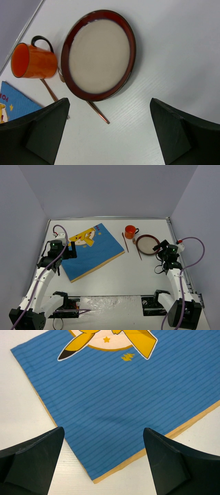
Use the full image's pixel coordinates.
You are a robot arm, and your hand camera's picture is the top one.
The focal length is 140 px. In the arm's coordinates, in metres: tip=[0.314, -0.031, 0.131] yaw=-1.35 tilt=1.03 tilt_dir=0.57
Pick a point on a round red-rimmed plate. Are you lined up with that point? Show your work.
Round red-rimmed plate: pixel (99, 55)
Going straight down, the gripper lands at: (143, 97)
Offset right in the image ≈ -0.100 m
Offset up in the image ≈ 0.096 m
Image right, in the arm's axes = (cos(yaw), sin(yaw)) = (cos(-1.35), sin(-1.35)) = (0.219, -0.976)
Image up, in the arm's axes = (-sin(yaw), cos(yaw)) = (0.976, 0.219)
Move = offset right · image right + offset up · image up = -0.100 · (0.219, -0.976) + 0.096 · (0.976, 0.219) = (0.072, 0.119) m
Goal = tip + move = (0.314, -0.031) + (0.072, 0.119) = (0.386, 0.088) m
Distance to move = √(0.072² + 0.119²) = 0.139 m
Lined up (within 0.02 m)? 0.139 ≥ 0.02, so no
